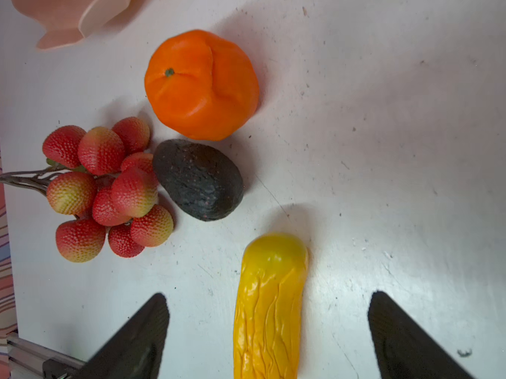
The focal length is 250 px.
Q1. Which horizontal direction does the yellow-orange gourd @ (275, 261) take toward the dark avocado in this image, right or left?
a) right
b) left
A1. b

Q2. Which way in the image, up or down, should the robot move the dark avocado to put it at the yellow-orange gourd?
a) down
b) up
A2. a

